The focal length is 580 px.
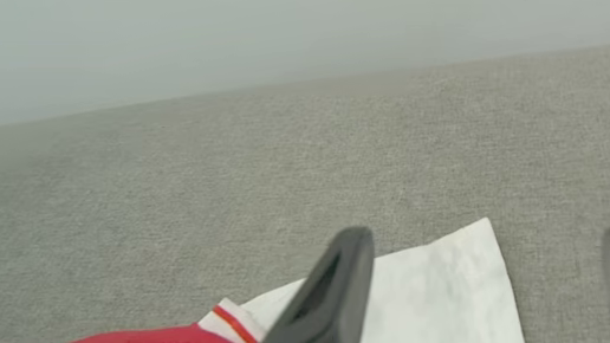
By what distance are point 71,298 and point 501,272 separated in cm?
22.6

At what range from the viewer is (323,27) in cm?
64.7

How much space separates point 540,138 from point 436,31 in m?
0.319

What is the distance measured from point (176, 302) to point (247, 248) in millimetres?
42

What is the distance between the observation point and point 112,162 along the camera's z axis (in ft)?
1.501

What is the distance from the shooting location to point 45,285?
14.05 inches

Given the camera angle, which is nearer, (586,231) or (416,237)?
(586,231)

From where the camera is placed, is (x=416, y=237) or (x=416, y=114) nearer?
(x=416, y=237)

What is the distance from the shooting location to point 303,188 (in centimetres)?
35.0

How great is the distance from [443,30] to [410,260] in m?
0.406

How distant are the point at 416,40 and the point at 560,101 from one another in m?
0.297

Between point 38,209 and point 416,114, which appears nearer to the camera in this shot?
point 416,114

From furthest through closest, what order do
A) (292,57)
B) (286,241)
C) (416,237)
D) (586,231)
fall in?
1. (292,57)
2. (286,241)
3. (416,237)
4. (586,231)

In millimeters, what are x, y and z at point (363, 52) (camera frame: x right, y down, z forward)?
(64, -130, 649)

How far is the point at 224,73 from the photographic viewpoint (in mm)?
724

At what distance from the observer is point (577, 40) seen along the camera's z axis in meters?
0.559

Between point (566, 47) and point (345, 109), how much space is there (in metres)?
0.294

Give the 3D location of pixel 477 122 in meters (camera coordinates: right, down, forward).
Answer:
(0.104, -0.032, 0.348)

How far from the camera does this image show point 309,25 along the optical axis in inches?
25.64

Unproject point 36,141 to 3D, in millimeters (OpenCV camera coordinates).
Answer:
(-211, -23, 548)

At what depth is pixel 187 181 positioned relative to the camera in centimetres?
39.8

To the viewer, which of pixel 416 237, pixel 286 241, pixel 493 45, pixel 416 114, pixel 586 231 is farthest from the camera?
pixel 493 45

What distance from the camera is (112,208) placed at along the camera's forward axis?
401 millimetres
